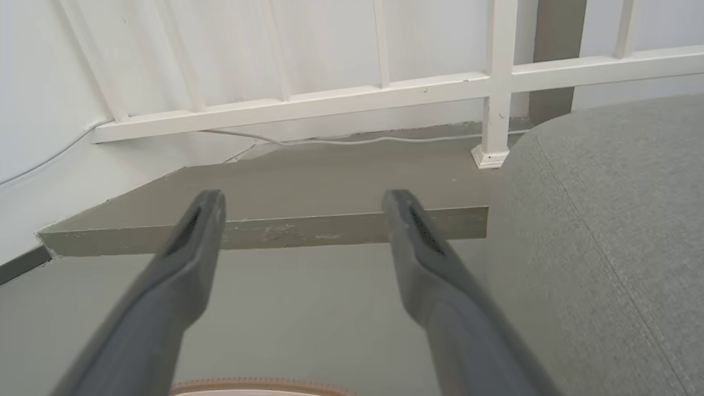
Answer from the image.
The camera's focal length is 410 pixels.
the spot at (232, 304) distance to camera ... 28.4 inches
camera depth of the spot at (490, 321) ... 2.9 inches
camera-to-spot at (322, 244) distance ... 32.1 inches
the spot at (604, 388) distance from lens ... 10.9 inches
nearer item, the spot at (155, 175) vs the spot at (154, 132) ... the spot at (154, 132)
the spot at (57, 148) distance from lens ... 31.6 inches
measured distance the spot at (604, 388) to the spot at (322, 244) ... 22.9 inches
dist the spot at (232, 304) to the spot at (57, 148) ... 21.0 inches
